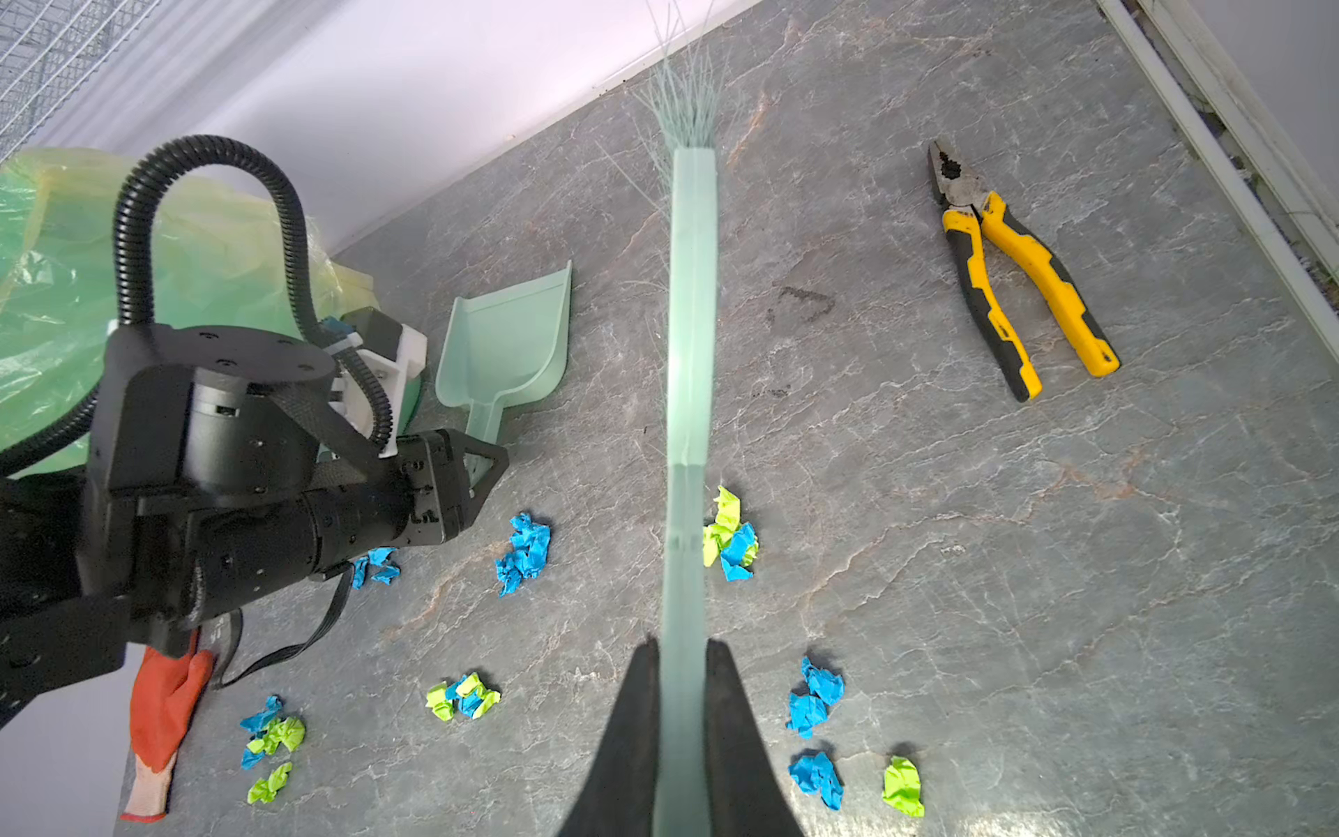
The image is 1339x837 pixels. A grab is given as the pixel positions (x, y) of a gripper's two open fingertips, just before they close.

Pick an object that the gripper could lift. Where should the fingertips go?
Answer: [[500, 546], [556, 569]]

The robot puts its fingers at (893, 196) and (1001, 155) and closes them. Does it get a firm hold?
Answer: No

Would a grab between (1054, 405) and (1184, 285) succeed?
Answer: No

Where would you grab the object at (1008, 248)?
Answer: [[937, 283], [1052, 234]]

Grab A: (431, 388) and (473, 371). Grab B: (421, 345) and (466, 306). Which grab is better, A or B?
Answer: A

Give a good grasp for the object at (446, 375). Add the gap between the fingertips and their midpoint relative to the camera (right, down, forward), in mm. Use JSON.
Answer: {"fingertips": [[430, 377], [476, 336]], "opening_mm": 68, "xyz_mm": [-231, -45, 484]}

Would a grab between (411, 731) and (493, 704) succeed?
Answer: No

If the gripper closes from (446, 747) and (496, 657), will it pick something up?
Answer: Yes

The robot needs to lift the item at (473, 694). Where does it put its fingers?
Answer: [[429, 717], [502, 667]]

